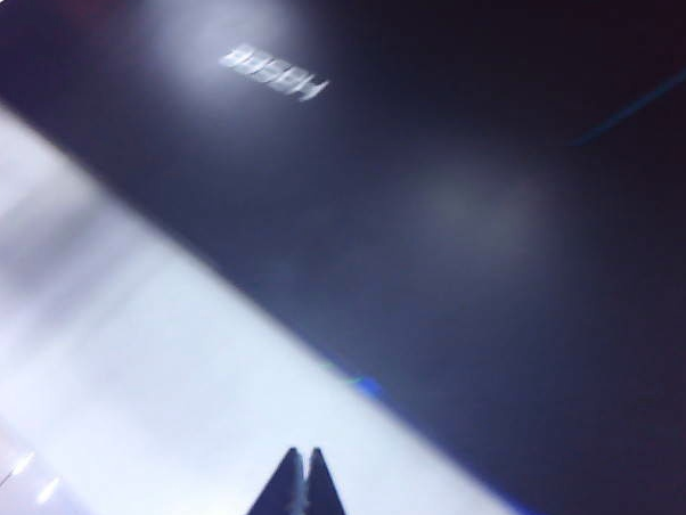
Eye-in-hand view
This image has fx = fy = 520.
the spot at <636, 422> observed depth = 115 mm
the spot at <222, 485> observed depth = 180 mm
the spot at <659, 299> observed depth = 130 mm
